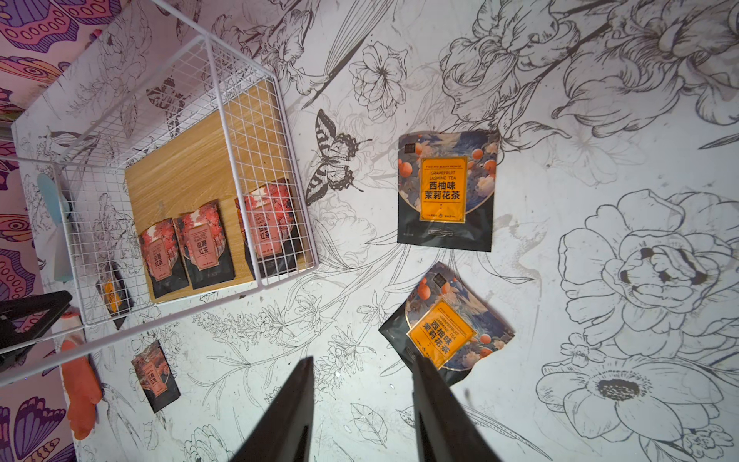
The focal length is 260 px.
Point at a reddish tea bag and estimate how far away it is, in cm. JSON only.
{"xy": [157, 239], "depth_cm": 35.6}
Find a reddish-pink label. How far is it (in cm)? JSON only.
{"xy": [204, 254], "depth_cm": 32.2}
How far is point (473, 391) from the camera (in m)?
0.22
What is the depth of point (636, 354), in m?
0.18
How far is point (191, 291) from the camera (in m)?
0.34
